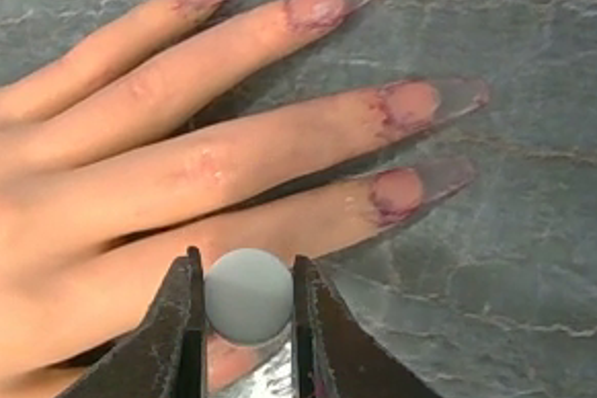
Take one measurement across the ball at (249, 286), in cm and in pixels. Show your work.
Actual span ≈ 1.6 cm
Opposite edges: (249, 249), (249, 345)
Span in the image = 345 − 249 = 96 px
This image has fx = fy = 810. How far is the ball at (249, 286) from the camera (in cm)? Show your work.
Depth = focal length × actual span ÷ span in the image = 810 × 1.6 ÷ 96 = 13.5 cm
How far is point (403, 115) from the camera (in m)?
0.171
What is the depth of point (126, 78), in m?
0.183
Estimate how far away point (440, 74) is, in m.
0.178
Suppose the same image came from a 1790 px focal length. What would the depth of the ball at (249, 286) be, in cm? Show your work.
Depth = focal length × actual span ÷ span in the image = 1790 × 1.6 ÷ 96 = 29.8 cm
